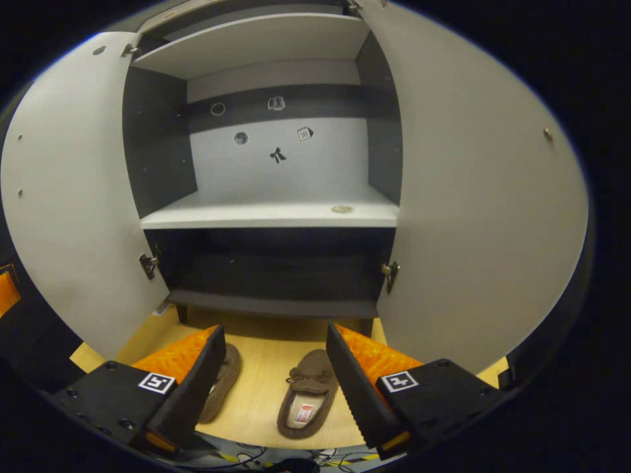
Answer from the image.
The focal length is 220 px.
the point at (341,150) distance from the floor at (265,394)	65.3 cm
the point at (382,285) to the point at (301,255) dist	24.0 cm
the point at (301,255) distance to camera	54.9 cm
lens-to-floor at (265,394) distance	28.2 cm
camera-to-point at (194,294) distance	38.3 cm
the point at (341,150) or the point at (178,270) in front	The point at (178,270)
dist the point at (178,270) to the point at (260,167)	37.4 cm
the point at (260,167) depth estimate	52.4 cm
